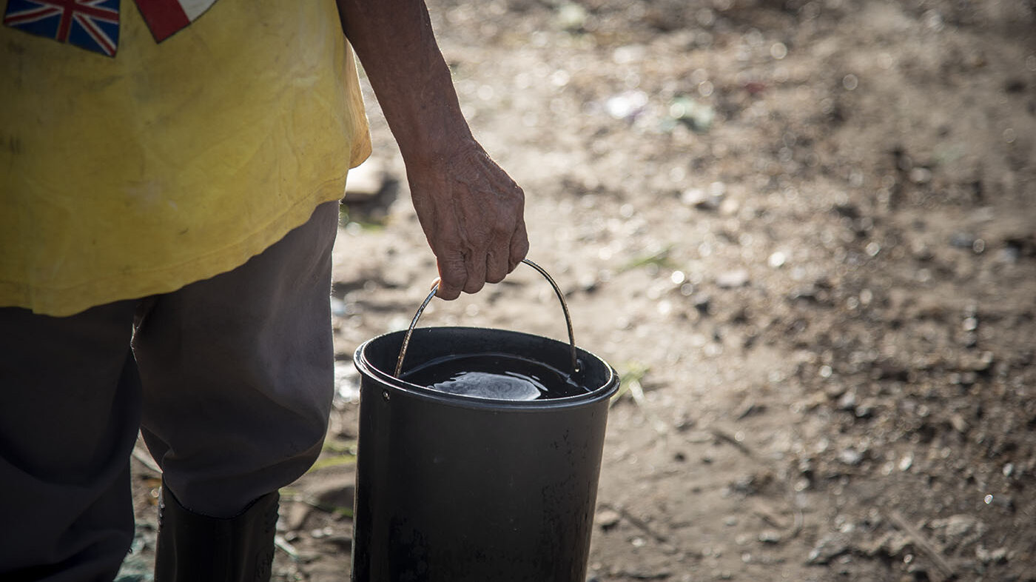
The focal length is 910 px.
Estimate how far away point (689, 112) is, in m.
4.73
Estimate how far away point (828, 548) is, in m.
2.20
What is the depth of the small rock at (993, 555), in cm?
215.4
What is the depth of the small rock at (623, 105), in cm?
491.4
